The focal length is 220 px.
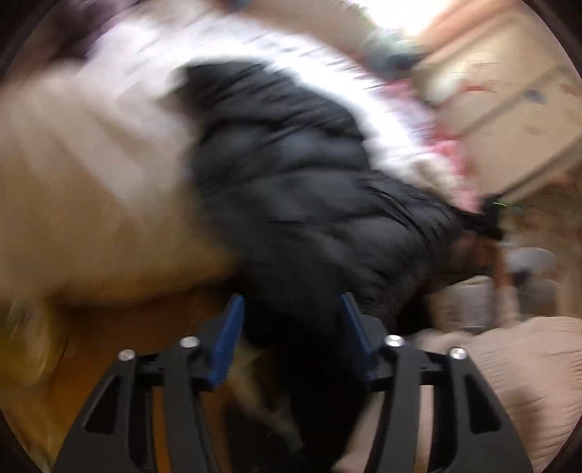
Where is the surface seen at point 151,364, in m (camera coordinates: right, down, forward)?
(-0.056, 0.046, 0.067)

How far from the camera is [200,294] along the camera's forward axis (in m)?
0.383

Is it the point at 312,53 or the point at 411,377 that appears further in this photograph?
the point at 312,53

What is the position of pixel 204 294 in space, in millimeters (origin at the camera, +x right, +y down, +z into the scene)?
(-160, 87, 387)

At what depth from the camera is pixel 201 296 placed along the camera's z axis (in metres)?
0.381

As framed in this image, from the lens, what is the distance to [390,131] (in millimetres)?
800

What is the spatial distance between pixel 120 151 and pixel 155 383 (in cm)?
23.1

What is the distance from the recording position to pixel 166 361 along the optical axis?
0.067 metres

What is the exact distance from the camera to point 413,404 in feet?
0.156

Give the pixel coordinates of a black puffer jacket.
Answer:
(291, 189)

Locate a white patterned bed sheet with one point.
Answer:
(153,62)

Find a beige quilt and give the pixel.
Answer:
(509, 382)

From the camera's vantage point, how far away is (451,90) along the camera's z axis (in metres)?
1.185

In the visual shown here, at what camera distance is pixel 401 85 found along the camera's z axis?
103.4cm

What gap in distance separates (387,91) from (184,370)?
4.998 ft

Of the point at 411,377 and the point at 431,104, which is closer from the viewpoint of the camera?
the point at 411,377

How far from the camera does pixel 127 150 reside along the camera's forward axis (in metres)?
0.181

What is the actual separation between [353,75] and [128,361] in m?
1.279

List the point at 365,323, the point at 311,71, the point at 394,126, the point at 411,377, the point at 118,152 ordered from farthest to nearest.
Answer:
the point at 394,126
the point at 311,71
the point at 118,152
the point at 365,323
the point at 411,377

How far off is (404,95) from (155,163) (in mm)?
1462
